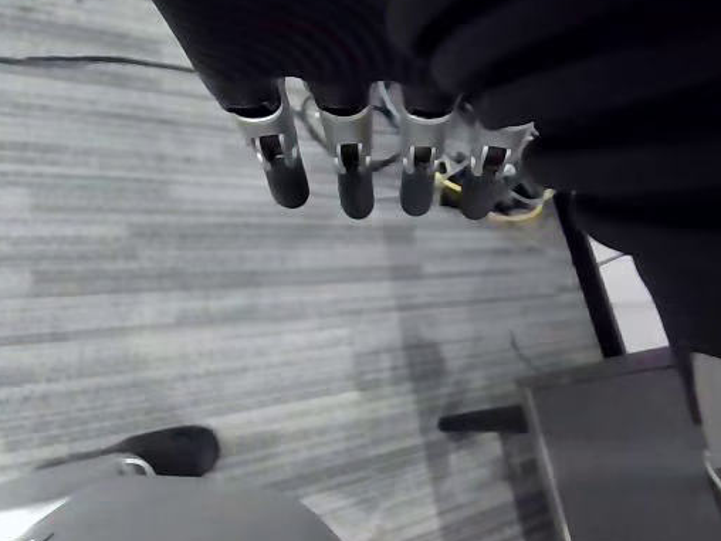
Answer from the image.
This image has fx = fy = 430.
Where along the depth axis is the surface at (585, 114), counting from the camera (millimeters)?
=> About 57mm.
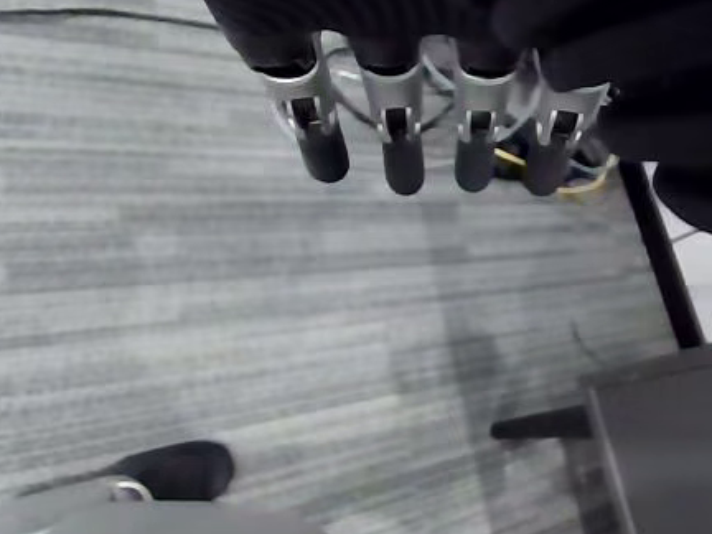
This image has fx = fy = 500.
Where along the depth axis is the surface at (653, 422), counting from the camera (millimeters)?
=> About 407mm.
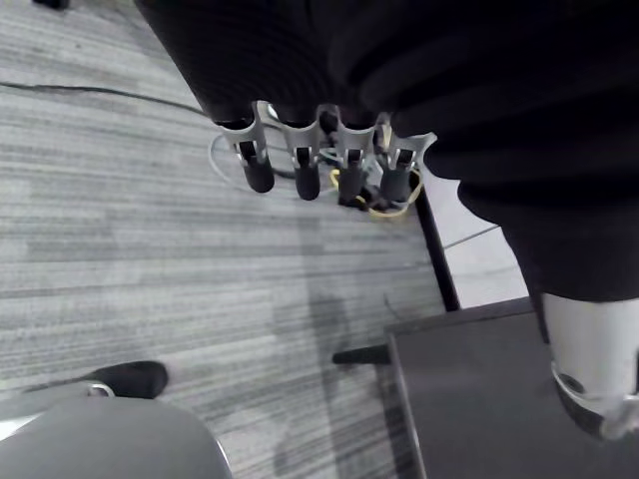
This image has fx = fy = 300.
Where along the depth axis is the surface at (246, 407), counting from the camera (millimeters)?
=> About 583mm.
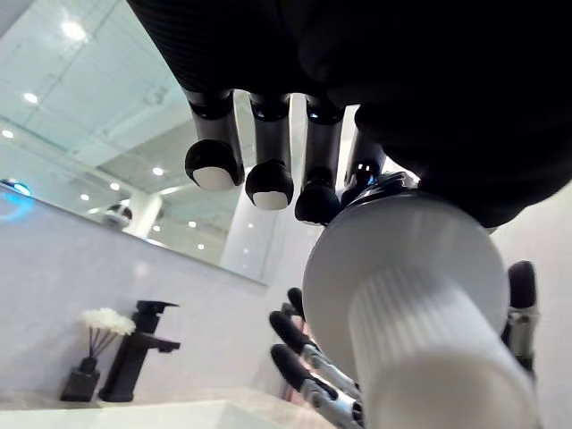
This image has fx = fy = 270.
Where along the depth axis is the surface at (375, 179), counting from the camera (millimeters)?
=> About 124mm.
